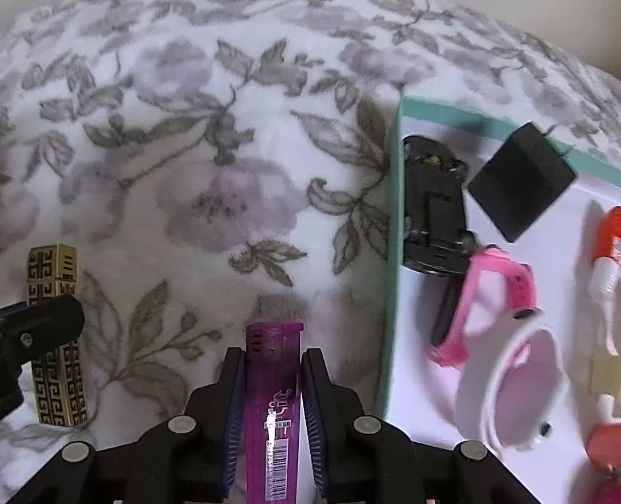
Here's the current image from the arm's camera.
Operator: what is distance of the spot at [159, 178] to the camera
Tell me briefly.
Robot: Roughly 180 mm.
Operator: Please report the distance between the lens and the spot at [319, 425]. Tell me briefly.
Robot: 83 mm.
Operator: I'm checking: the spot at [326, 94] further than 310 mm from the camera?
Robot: No
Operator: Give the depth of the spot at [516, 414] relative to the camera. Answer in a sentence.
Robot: The depth is 120 mm.
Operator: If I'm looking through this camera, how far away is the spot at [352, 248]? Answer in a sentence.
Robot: That's 170 mm.
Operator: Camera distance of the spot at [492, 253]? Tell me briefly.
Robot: Maybe 152 mm.
